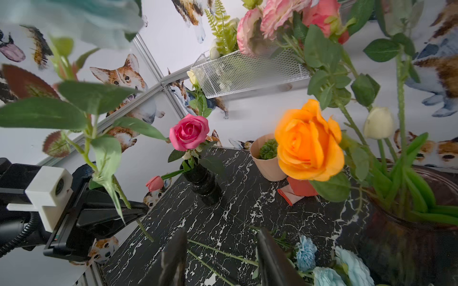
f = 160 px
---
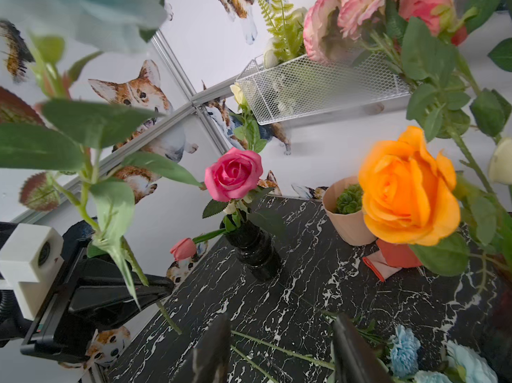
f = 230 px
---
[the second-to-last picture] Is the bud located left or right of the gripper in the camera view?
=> right
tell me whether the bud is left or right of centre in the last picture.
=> right
